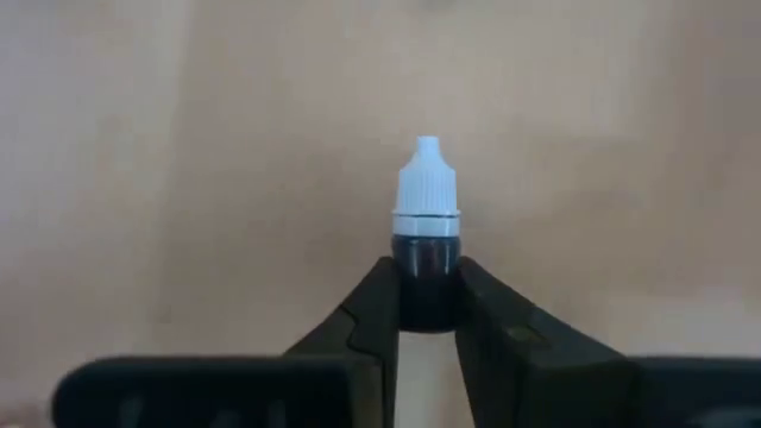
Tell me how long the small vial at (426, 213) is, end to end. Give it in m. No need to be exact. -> Probably 0.05 m.
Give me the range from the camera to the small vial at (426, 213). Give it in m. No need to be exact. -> Estimated at 0.10 m.
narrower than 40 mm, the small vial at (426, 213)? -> yep
